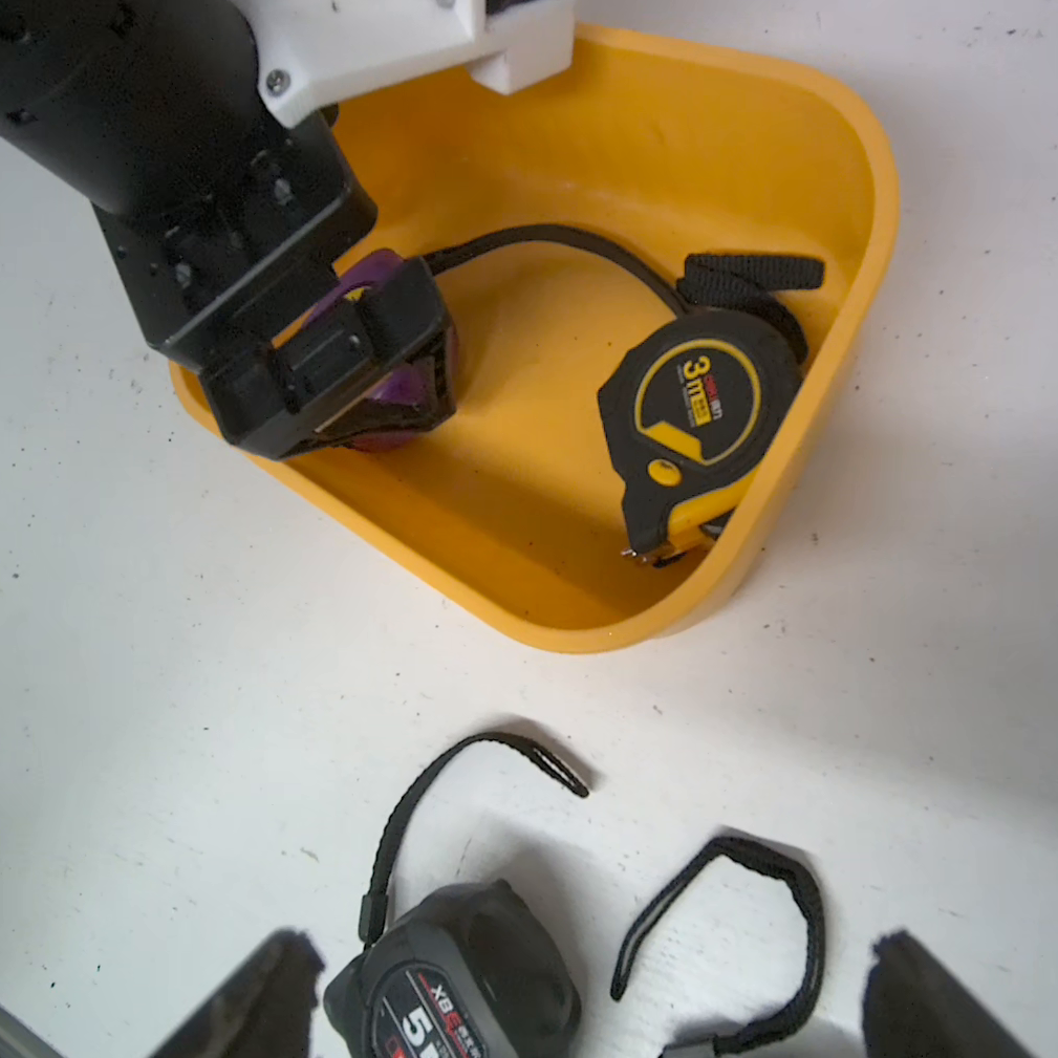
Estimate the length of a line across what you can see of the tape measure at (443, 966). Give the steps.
True span ≈ 6.8 cm
Edge pixels: (347, 964), (567, 970)
Span in the image = √((567 - 347)² + (970 - 964)²) = 220 px
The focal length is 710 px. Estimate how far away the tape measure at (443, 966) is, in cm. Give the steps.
Distance from the camera = focal length · true span / span in the image = 710 · 6.8 / 220 = 21.9 cm
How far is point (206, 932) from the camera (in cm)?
29.1
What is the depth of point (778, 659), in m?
0.224
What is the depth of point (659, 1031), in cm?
21.7
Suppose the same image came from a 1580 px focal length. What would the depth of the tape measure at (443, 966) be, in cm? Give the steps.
Distance from the camera = focal length · true span / span in the image = 1580 · 6.8 / 220 = 48.8 cm
